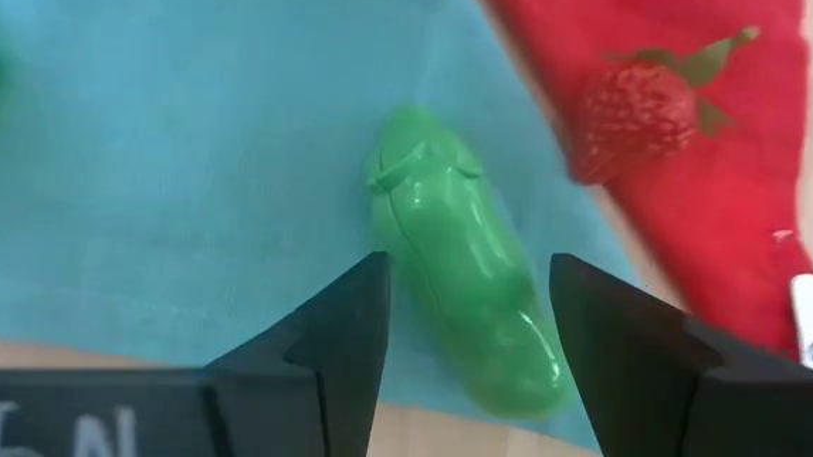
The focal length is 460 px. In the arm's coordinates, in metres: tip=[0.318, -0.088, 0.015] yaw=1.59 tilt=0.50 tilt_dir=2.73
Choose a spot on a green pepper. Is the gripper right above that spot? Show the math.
Green pepper: pixel (464, 280)
Going straight down, the gripper lands at: (458, 276)
Error right in the picture ≈ 0.002 m
Error up in the picture ≈ -0.001 m
Picture right, in the arm's axes = (cos(yaw), sin(yaw)) = (cos(1.59), sin(1.59)) = (-0.019, 1.000)
Picture up, in the arm's axes = (-sin(yaw), cos(yaw)) = (-1.000, -0.019)
Move = error right · picture right + error up · picture up = 0.002 · (-0.019, 1.000) + (-0.001) · (-1.000, -0.019) = (0.001, 0.002) m
Target = tip + move = (0.318, -0.088) + (0.001, 0.002) = (0.319, -0.086) m
Length of the move = √(0.001² + 0.002²) = 0.002 m
Lined up (within 0.02 m)? 0.002 < 0.02, so yes
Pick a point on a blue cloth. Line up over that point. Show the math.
Blue cloth: pixel (178, 159)
Going straight down, the gripper lands at: (458, 276)
Error right in the picture ≈ -0.069 m
Error up in the picture ≈ 0.029 m
Picture right, in the arm's axes = (cos(yaw), sin(yaw)) = (cos(1.59), sin(1.59)) = (-0.019, 1.000)
Picture up, in the arm's axes = (-sin(yaw), cos(yaw)) = (-1.000, -0.019)
Move = error right · picture right + error up · picture up = -0.069 · (-0.019, 1.000) + 0.029 · (-1.000, -0.019) = (-0.028, -0.070) m
Target = tip + move = (0.318, -0.088) + (-0.028, -0.070) = (0.290, -0.158) m
Length of the move = √((-0.028)² + (-0.070)²) = 0.075 m
Lined up before the move (within 0.02 m)? 0.075 ≥ 0.02, so no
